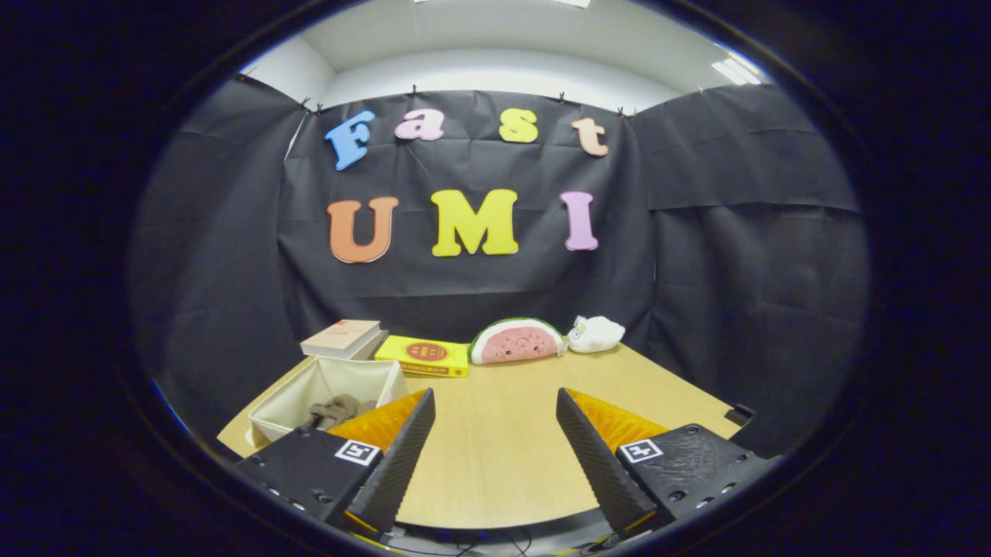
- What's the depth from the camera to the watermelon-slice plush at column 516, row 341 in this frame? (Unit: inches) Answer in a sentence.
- In this image, the depth of the watermelon-slice plush at column 516, row 341 is roughly 28.9 in.
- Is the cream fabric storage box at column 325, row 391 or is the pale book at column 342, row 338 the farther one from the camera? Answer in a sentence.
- Of the cream fabric storage box at column 325, row 391 and the pale book at column 342, row 338, the more remote from the camera is the pale book.
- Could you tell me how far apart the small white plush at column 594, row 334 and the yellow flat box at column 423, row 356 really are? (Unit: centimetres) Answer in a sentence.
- A straight line from the small white plush at column 594, row 334 to the yellow flat box at column 423, row 356 would be 54.0 cm long.
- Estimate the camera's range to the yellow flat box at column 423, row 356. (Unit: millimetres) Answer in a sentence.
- The depth of the yellow flat box at column 423, row 356 is 673 mm.
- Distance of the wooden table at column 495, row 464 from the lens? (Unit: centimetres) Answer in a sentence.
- The distance from the camera to the wooden table at column 495, row 464 is 30.8 cm.
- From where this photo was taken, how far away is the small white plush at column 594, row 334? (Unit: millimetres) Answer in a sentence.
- The distance between the lens and the small white plush at column 594, row 334 is 761 mm.
